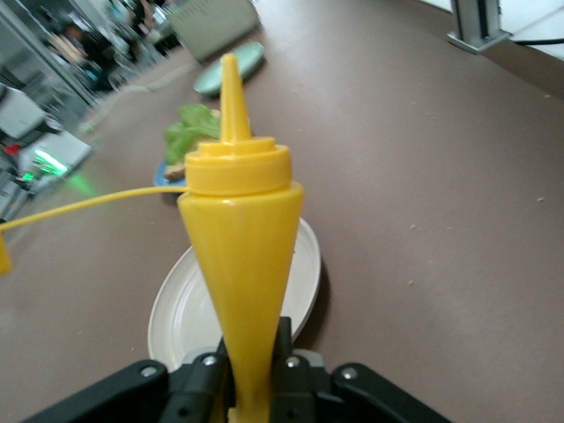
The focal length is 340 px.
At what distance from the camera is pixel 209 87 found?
2.729ft

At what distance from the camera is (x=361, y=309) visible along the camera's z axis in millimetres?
280

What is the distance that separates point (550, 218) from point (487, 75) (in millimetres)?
225

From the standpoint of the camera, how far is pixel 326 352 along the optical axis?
0.270 metres

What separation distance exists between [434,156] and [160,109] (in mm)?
849

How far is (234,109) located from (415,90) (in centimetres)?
41.4

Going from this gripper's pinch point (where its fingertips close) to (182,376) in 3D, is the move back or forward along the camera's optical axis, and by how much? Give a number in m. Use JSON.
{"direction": "back", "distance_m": 0.054}

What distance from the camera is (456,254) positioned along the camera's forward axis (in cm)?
27.4

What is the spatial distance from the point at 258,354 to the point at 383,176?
291 millimetres

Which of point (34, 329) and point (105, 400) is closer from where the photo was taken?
point (105, 400)

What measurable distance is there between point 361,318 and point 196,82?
92.8 cm

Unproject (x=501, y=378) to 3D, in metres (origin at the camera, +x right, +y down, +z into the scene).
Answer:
(0.133, 0.101, 0.206)

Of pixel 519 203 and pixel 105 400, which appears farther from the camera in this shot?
pixel 519 203

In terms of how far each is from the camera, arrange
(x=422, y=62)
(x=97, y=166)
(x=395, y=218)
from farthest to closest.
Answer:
1. (x=97, y=166)
2. (x=422, y=62)
3. (x=395, y=218)

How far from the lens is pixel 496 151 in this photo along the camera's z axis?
32.2 centimetres

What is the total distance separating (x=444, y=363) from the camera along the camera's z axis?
226 mm

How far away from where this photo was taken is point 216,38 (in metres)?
1.053

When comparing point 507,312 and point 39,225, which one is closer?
point 507,312

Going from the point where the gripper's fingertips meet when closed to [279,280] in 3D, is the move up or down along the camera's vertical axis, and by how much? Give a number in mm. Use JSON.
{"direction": "up", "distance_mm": 37}

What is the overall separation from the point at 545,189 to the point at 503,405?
174 mm

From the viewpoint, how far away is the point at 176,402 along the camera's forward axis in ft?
0.295

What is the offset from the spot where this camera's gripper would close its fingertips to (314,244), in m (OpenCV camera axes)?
(0.039, -0.031, 0.152)

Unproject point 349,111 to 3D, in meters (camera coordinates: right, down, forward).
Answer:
(0.095, -0.148, 0.495)

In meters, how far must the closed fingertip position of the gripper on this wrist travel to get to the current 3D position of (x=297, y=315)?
0.128

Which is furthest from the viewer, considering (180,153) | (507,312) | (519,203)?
(180,153)

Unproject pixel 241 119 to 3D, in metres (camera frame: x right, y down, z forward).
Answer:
(-0.013, -0.029, 0.107)

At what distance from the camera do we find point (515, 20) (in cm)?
44.4
